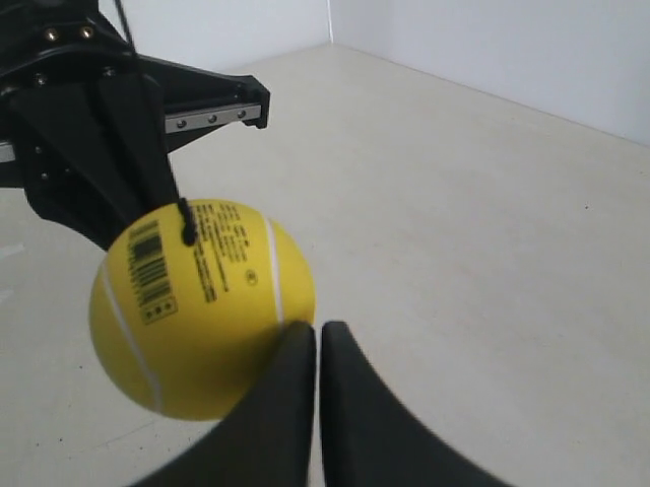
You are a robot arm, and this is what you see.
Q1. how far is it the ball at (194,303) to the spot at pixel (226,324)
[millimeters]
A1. 8 millimeters.

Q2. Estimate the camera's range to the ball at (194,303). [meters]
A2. 0.108 meters.

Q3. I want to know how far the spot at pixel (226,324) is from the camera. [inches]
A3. 4.3 inches.

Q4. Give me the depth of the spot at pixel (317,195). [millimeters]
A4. 484 millimeters.

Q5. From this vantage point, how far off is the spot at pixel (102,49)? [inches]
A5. 7.0 inches.

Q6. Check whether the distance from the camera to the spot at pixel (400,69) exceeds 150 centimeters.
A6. Nope.

